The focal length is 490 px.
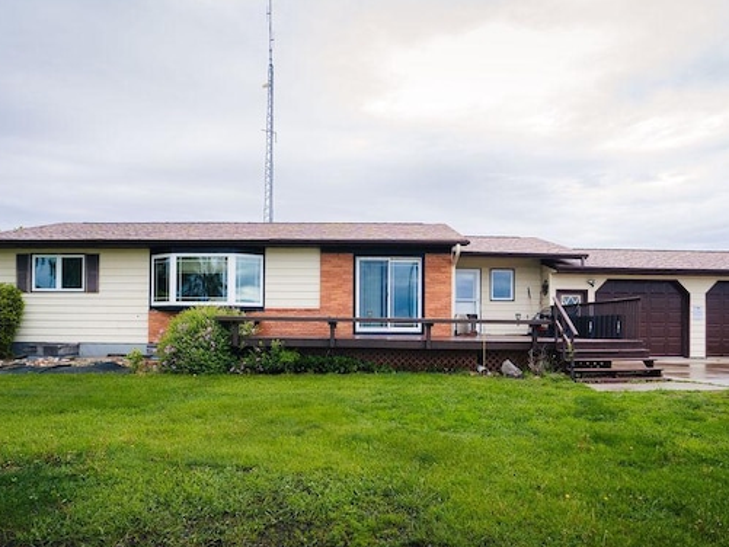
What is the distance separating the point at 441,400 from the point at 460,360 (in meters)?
4.17

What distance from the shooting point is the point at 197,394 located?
8.20 m

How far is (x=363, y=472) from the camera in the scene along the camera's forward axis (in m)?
4.26

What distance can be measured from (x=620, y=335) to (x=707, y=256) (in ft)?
29.7

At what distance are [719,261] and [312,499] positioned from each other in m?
17.9

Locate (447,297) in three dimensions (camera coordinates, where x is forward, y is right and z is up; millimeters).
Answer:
(12611, 2173, -636)

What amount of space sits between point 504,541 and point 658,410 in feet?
15.4

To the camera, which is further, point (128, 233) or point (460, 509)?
point (128, 233)

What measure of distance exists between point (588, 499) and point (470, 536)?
1.14 metres

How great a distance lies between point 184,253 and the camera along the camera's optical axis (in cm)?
1317

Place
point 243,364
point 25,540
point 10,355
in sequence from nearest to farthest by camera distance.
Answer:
point 25,540 < point 243,364 < point 10,355

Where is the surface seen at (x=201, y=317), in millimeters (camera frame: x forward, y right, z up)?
(11068, -3562, -993)

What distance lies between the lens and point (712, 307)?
1538 cm

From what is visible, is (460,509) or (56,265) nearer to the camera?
(460,509)

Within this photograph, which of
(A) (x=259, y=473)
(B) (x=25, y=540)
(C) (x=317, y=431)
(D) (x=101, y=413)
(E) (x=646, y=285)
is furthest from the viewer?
(E) (x=646, y=285)

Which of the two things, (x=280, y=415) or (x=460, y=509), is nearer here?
(x=460, y=509)

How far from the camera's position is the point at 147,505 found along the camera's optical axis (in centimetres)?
369

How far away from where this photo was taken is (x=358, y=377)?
1014 centimetres

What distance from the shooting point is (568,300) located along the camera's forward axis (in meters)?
15.4

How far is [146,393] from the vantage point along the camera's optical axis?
831 centimetres

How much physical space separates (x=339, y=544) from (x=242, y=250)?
35.1 ft

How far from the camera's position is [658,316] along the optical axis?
1547 centimetres

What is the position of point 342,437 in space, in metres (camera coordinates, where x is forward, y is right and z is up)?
(5.42, -0.23, -1.82)
